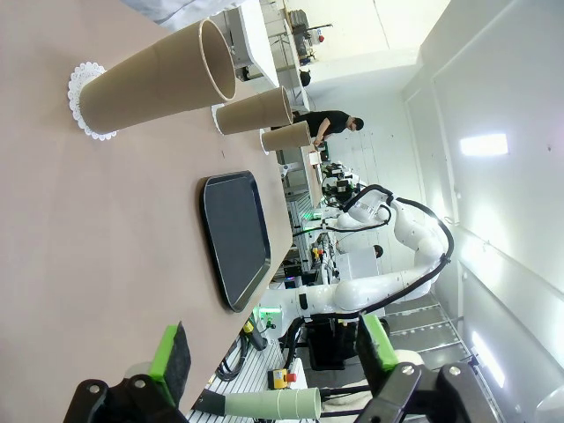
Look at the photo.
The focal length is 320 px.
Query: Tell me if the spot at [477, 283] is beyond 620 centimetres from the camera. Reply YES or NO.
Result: NO
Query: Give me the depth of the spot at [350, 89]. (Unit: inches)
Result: It's roughly 157.9 inches from the lens.
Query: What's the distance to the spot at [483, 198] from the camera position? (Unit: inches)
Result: The camera is 114.7 inches from the spot at [483, 198].
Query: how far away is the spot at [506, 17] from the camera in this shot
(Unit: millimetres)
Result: 1725 millimetres, roughly.
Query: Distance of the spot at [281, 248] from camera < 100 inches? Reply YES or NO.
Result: YES
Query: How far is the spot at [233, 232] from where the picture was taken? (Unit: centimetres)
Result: I'd say 68.5 centimetres.
